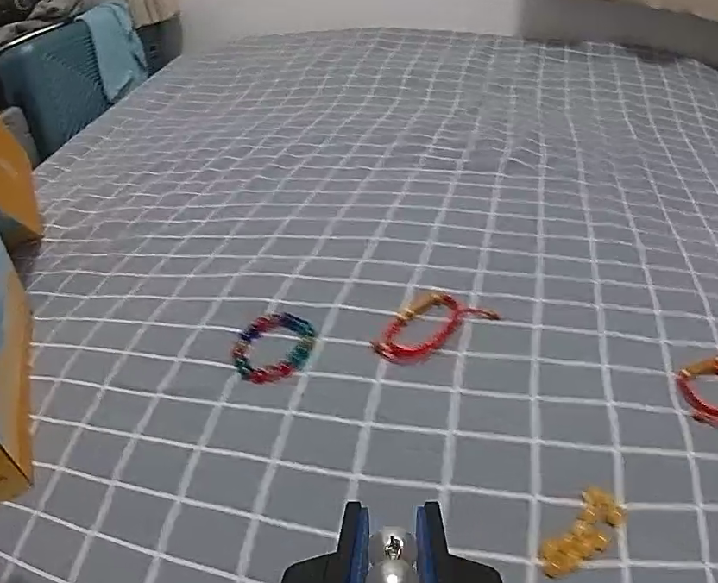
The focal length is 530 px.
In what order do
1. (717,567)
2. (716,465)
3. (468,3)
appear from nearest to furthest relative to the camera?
1. (717,567)
2. (716,465)
3. (468,3)

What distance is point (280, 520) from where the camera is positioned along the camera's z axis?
10.58 inches

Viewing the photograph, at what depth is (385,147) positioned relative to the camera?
2.354ft

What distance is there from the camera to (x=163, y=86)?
1066 millimetres

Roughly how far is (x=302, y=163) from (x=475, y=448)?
1.630 feet

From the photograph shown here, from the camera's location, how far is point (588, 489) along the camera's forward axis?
0.26 m

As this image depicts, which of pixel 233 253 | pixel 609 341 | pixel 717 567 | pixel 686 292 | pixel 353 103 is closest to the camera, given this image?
pixel 717 567

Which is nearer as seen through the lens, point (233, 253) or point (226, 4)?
point (233, 253)

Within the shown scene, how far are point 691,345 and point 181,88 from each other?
1.05m

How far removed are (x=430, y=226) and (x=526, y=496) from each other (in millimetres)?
312

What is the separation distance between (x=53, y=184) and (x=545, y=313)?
0.78m

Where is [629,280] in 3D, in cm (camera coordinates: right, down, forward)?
(23.5, -1.7, 42.6)

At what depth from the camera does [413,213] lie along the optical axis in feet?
1.79

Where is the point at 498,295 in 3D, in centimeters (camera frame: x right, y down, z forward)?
(11.1, 0.1, 41.8)

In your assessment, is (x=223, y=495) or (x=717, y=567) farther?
(x=223, y=495)

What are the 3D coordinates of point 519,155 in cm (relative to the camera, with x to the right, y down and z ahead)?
(20.6, -18.6, 67.0)

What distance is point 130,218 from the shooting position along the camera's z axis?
0.61 m

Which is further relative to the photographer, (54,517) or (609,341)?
(609,341)

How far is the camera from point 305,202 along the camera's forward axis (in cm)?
58.8

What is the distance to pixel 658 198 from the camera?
1.876 ft

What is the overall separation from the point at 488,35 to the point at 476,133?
49.1 cm

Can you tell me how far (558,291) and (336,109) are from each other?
58.0cm

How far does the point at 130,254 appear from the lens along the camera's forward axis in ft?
1.75
